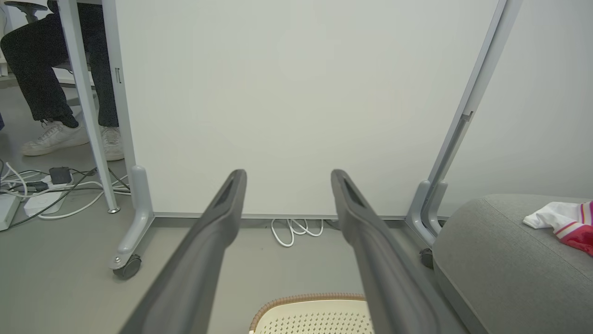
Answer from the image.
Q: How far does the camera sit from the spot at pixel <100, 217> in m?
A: 0.766 metres
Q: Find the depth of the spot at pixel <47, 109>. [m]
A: 1.105 metres
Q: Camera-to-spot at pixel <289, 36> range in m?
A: 0.555 metres
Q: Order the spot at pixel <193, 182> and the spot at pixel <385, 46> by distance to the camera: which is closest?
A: the spot at pixel <385, 46>
